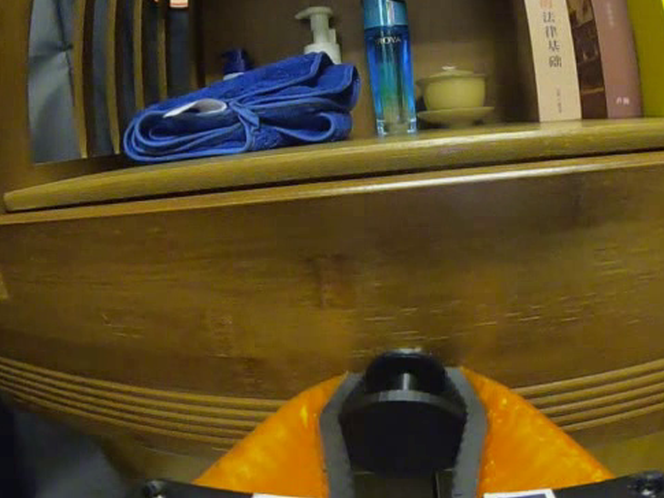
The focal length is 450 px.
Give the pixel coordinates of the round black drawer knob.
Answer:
[403, 423]

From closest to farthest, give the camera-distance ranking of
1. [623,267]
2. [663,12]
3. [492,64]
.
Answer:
[623,267] < [663,12] < [492,64]

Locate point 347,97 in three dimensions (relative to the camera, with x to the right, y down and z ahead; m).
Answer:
(0.010, -0.150, 0.369)

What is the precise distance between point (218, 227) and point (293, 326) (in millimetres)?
52

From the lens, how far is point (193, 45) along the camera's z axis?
1.798 ft

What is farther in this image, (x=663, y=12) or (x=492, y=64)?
(x=492, y=64)

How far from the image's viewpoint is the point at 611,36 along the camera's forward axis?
321 millimetres

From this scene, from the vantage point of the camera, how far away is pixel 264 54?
559 mm

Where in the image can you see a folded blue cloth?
(243,107)

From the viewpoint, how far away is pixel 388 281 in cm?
16.4

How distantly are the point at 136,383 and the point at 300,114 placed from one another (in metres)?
0.24

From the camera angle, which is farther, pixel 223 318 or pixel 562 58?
pixel 562 58

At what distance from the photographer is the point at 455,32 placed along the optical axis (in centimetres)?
50.6

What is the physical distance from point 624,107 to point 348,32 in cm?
37.0

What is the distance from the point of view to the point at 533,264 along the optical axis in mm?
154

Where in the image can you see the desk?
[400, 153]

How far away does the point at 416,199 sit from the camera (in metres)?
0.15

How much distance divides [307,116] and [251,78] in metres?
0.08

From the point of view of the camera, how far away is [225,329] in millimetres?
181

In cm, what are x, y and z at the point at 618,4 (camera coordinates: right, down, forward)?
(27.0, -26.8, 30.4)
